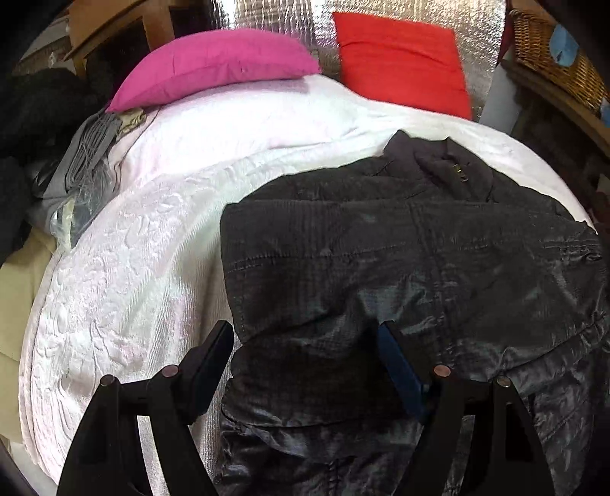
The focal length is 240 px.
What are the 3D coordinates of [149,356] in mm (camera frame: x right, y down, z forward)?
(-134, 82, 158)

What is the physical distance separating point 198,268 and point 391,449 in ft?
0.657

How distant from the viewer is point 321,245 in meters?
0.164

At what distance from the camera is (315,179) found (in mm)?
238

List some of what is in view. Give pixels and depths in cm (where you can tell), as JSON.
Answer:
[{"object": "white bedspread", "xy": [134, 267], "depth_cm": 22.2}, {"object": "red pillow", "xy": [400, 61]}, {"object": "wicker basket", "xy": [533, 43]}, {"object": "pink pillow", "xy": [217, 65]}, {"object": "large black jacket", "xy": [381, 248], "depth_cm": 16.2}]

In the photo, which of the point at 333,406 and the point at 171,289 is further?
the point at 171,289

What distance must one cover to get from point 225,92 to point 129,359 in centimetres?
42.3

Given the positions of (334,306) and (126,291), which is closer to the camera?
(334,306)

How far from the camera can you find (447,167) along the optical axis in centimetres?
23.5

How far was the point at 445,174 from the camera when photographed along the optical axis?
0.753 ft

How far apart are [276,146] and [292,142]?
2.7cm

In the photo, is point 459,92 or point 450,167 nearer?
point 450,167

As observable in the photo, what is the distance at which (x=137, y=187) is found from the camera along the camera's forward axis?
0.346 meters

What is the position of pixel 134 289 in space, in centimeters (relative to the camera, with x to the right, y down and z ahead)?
(-18.3, 3.0, 20.3)

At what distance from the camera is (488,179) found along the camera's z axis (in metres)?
0.231

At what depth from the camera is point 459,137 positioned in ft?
1.071

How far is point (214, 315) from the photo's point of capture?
0.179 meters

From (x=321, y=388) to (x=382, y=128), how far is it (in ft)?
1.307
